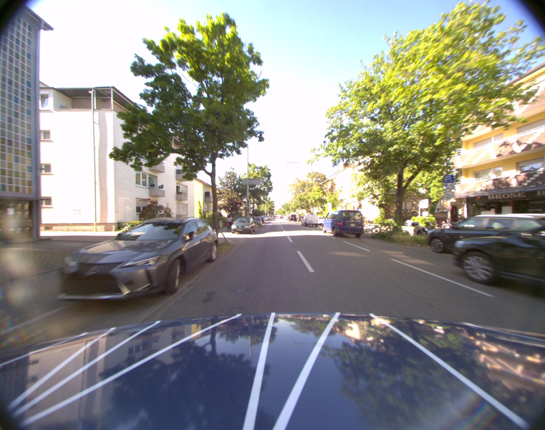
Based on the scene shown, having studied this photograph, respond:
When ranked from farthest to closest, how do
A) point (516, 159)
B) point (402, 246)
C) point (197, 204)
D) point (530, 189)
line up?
point (197, 204)
point (516, 159)
point (530, 189)
point (402, 246)

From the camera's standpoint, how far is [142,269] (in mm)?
3217

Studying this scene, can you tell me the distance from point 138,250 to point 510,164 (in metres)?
25.3

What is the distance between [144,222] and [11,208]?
7.04 metres

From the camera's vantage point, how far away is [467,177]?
18.9 meters

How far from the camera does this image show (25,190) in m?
10.00

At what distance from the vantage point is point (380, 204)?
93.2ft

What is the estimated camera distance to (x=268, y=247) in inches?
393

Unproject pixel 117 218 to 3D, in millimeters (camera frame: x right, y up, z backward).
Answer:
(-13513, -101, -16610)

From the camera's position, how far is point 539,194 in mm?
13586

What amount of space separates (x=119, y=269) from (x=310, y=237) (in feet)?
35.8

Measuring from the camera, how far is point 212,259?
21.1 ft

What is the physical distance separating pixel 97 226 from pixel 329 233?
19.8 m

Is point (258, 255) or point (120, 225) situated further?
point (120, 225)

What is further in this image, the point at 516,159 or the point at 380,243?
the point at 516,159

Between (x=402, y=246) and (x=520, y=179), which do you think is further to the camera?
(x=520, y=179)

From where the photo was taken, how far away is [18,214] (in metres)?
10.3

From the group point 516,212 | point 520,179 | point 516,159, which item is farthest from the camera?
point 516,212

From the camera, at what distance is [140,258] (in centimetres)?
350

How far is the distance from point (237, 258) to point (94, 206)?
52.7 feet

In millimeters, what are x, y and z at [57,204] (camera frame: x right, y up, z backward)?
(-18264, 1060, -16152)

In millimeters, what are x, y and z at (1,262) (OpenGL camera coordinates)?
(-9074, -1528, -6392)

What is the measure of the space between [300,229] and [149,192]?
1667 cm
